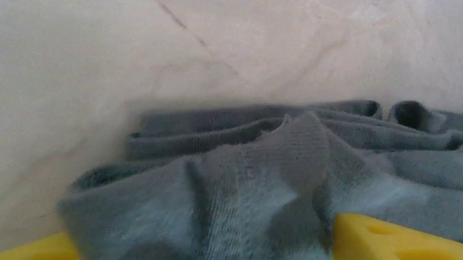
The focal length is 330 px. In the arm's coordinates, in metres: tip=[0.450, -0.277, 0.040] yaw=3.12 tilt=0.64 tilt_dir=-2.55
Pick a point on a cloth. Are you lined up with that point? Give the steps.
Cloth: at (215, 215)
Going straight down, the gripper lands at: (237, 230)
Gap right in the image ≈ -0.015 m
Gap up in the image ≈ 0.014 m
Image right, in the arm's axes = (cos(yaw), sin(yaw)) = (cos(3.12), sin(3.12)) = (-1.000, 0.022)
Image up, in the arm's axes = (-sin(yaw), cos(yaw)) = (-0.022, -1.000)
Move = gap right * image right + gap up * image up = -0.015 * (-1.000, 0.022) + 0.014 * (-0.022, -1.000) = (0.015, -0.014) m
New position = tip + move = (0.450, -0.277) + (0.015, -0.014) = (0.465, -0.291) m
Length of the move = sqrt(0.015^2 + (-0.014)^2) = 0.021 m
Lined up (within 0.02 m)? 0.021 >= 0.02, so no
